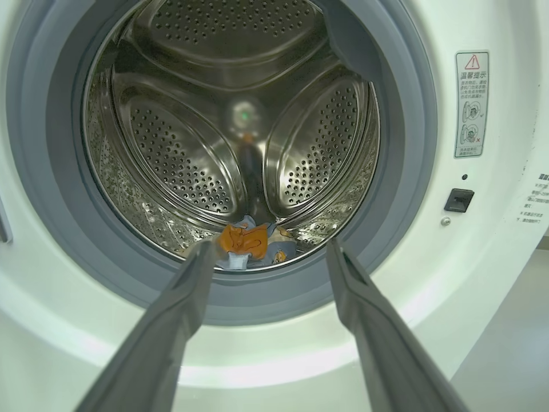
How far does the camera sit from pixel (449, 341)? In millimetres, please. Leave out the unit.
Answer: 309
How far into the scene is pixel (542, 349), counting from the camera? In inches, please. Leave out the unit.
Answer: 27.2
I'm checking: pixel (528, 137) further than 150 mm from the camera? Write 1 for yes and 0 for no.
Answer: 1
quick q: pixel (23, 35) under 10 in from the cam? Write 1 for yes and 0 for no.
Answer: 1
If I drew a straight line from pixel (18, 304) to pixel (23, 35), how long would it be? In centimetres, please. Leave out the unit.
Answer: 22.1
